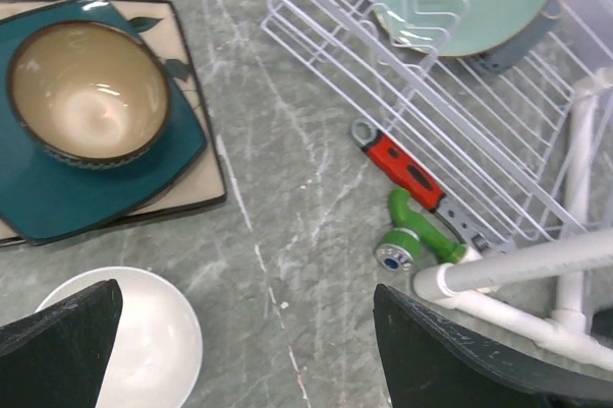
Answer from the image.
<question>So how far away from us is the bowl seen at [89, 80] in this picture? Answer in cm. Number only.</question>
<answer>34.7</answer>
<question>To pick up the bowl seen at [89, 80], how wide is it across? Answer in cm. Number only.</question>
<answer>11.1</answer>
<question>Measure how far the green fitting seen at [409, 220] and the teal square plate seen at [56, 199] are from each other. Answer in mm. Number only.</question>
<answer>337</answer>
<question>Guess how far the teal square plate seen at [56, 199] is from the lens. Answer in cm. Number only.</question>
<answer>33.7</answer>
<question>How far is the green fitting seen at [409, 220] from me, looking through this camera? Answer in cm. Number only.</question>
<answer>46.2</answer>
